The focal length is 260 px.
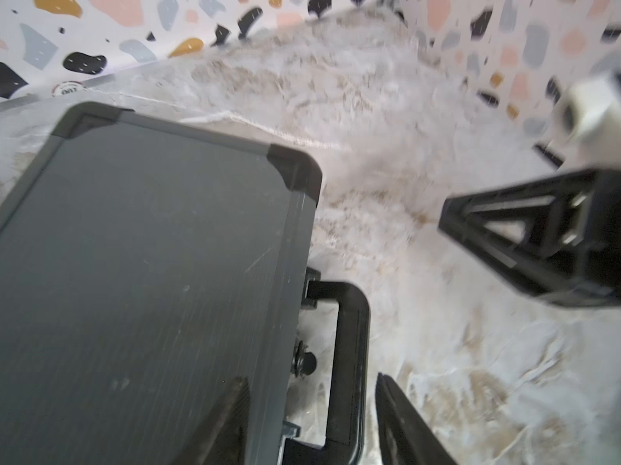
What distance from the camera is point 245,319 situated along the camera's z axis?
16.6 centimetres

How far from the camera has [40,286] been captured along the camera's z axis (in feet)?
0.511

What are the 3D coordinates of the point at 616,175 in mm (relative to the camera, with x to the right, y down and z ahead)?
(161, -28, 137)

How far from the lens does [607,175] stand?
0.450ft

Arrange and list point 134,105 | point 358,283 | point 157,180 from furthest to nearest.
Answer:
point 134,105
point 358,283
point 157,180

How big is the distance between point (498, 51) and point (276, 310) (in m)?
0.565

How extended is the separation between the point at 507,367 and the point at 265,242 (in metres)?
0.300

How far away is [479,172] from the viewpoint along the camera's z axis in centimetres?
39.7

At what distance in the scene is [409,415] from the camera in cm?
7.1

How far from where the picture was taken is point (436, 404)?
0.837 feet

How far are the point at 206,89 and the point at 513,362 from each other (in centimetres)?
50.5

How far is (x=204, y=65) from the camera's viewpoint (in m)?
0.394

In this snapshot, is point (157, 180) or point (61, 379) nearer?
point (61, 379)

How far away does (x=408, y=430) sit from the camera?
2.62 inches

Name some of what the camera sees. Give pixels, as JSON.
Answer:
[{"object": "black handle", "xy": [353, 354]}]

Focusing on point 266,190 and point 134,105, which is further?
point 134,105

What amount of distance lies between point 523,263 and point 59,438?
26.7 cm

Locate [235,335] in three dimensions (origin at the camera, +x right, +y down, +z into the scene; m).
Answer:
(-0.047, 0.061, 0.162)
